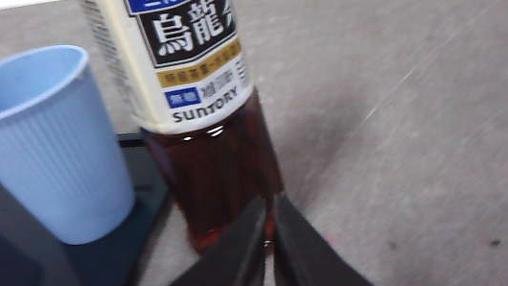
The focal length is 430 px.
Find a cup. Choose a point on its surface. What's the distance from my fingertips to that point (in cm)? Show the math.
Where the fingertips would meet: at (270, 209), depth ≈ 12.3 cm
Cup: at (31, 116), depth ≈ 21.8 cm
Ahead = object depth - fingertip depth = 21.8 - 12.3 = 9.5 cm
Right of the fingertips ≈ -11.9 cm
Down from the fingertips ≈ -2.4 cm
Distance = √(ahead² + right² + down²) = √(9.5² + (-11.9)² + (-2.4)²) = 15.4 cm
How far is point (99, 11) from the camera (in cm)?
18.4
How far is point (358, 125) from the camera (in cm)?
33.0
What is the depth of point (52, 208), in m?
0.26
